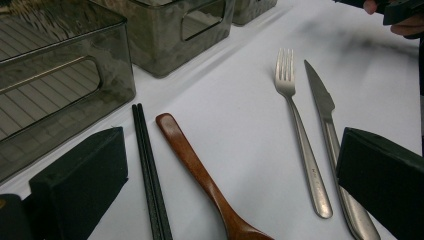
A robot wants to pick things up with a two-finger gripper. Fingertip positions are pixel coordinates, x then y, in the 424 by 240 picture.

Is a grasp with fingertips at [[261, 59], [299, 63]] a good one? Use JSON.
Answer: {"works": true}

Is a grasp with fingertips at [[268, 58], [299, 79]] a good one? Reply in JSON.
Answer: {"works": false, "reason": "slips"}

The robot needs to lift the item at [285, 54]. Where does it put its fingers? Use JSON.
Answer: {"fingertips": [[266, 66], [300, 70]]}

